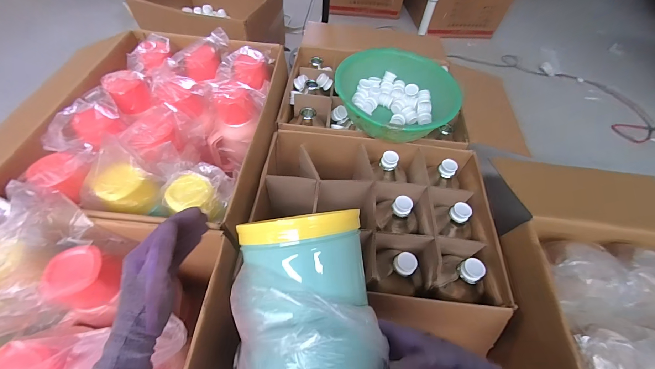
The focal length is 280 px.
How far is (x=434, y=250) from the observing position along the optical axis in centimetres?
66.7

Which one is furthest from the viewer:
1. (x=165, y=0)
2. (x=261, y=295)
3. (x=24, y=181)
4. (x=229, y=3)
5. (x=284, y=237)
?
(x=229, y=3)

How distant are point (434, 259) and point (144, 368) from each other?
0.573m

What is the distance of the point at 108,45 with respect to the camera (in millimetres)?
966

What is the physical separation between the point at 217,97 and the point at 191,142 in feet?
0.512

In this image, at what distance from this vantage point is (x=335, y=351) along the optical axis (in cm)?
28.5

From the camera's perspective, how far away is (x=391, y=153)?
794mm

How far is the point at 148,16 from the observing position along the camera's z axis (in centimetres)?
140.6

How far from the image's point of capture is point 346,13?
2.043m

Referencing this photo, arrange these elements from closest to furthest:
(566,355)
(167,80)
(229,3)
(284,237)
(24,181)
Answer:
(284,237)
(566,355)
(24,181)
(167,80)
(229,3)

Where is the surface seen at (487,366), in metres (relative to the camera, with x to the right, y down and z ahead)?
(0.200, 0.228, 0.356)

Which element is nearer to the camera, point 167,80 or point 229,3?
point 167,80

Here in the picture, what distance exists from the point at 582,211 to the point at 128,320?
140.8cm

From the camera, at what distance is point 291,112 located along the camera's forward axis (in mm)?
1010

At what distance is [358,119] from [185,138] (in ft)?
1.569

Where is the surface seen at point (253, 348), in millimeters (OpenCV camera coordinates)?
(-76, 170, 295)

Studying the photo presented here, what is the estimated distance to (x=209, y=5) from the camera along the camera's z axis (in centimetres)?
169.9

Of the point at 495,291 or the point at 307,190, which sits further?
the point at 307,190

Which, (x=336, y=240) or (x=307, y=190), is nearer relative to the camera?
(x=336, y=240)

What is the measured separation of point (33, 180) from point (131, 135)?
0.205m

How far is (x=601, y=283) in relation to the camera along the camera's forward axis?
0.548 m

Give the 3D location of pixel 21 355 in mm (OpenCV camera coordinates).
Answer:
(-477, 267, 444)

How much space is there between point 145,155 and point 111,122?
0.138 metres
